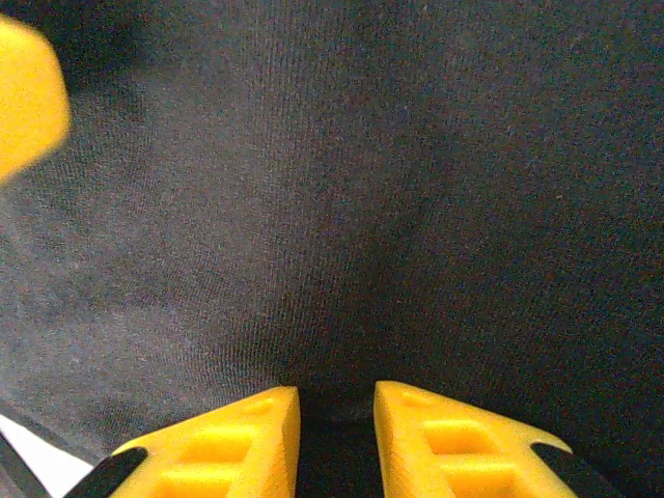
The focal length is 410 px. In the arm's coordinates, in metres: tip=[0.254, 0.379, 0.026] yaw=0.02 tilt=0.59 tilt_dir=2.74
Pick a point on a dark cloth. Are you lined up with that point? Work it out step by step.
Dark cloth: at (363, 208)
Going straight down, the gripper lands at: (338, 402)
Error right in the picture ≈ 0.009 m
Error up in the picture ≈ 0.045 m
Picture right, in the arm's axes = (cos(yaw), sin(yaw)) = (cos(0.02), sin(0.02)) = (1.000, 0.020)
Picture up, in the arm's axes = (-sin(yaw), cos(yaw)) = (-0.020, 1.000)
Move = error right × picture right + error up × picture up = 0.009 × (1.000, 0.020) + 0.045 × (-0.020, 1.000) = (0.008, 0.045) m
New position = tip + move = (0.254, 0.379) + (0.008, 0.045) = (0.262, 0.424) m
Distance to move = √(0.008² + 0.045²) = 0.046 m
Lined up (within 0.02 m)? 0.046 ≥ 0.02, so no
